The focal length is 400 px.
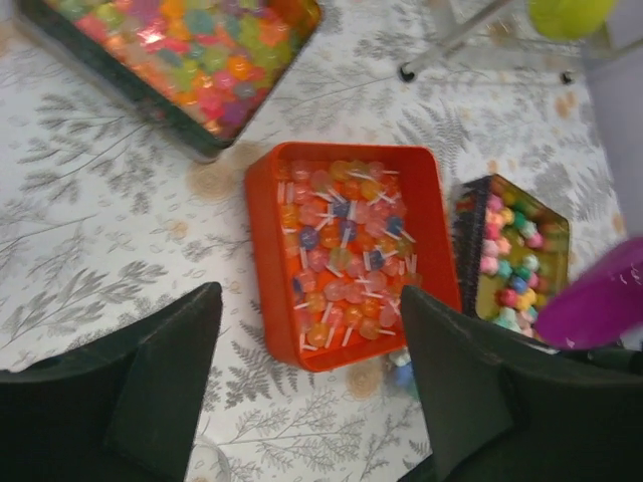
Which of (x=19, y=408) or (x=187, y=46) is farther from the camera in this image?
(x=187, y=46)

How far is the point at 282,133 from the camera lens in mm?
375

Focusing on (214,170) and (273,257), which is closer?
(273,257)

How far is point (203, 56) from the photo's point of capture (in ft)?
1.079

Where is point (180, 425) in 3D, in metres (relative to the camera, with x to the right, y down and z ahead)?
(-0.037, 0.050, 0.108)

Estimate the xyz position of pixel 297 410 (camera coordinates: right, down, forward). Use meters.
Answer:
(-0.014, 0.148, 0.350)

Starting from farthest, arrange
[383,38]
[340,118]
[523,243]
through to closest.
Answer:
1. [523,243]
2. [383,38]
3. [340,118]

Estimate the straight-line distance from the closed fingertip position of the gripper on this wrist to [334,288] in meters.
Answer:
0.229

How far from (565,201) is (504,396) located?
66.5cm

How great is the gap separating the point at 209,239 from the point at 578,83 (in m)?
0.715

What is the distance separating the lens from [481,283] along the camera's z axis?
0.485 m

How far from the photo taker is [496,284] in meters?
0.499

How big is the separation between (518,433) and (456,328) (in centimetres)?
3.3

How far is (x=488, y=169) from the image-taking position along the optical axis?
1.734ft

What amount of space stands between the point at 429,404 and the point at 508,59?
50.0 cm

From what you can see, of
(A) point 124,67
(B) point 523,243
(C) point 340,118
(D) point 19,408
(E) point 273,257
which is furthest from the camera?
(B) point 523,243

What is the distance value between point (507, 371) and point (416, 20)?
0.526m

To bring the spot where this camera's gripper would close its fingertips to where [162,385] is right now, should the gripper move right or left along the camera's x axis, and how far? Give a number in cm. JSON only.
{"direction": "left", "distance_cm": 3.5}

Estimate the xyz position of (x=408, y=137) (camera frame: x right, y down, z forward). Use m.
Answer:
(0.110, -0.125, 0.458)

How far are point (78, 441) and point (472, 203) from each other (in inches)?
17.64

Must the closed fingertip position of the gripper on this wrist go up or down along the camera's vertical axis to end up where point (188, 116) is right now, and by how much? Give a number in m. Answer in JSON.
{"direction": "up", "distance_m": 0.107}

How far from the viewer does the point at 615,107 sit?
27.99 inches

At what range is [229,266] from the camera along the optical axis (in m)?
0.334

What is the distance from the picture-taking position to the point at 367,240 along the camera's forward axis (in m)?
0.399

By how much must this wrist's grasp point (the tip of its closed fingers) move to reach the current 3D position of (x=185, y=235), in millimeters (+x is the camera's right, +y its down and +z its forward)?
(-102, -25, 169)

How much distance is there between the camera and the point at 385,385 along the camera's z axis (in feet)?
1.316

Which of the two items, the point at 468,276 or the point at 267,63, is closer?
the point at 267,63
